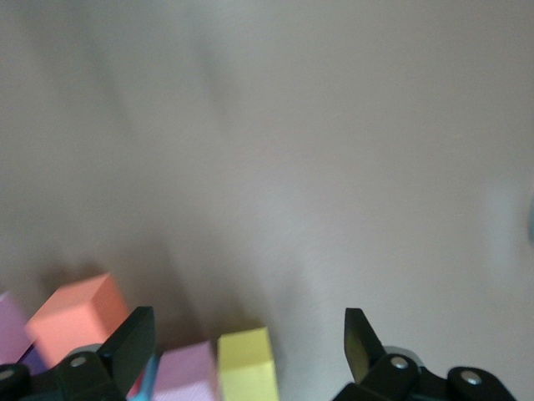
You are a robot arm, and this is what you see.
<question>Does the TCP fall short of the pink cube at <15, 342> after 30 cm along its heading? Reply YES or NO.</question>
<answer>NO</answer>
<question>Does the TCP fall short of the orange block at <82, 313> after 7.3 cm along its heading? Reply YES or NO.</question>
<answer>YES</answer>
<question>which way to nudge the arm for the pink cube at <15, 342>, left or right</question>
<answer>left</answer>
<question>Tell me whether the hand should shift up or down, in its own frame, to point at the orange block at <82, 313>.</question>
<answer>down</answer>
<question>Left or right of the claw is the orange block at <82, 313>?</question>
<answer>left</answer>
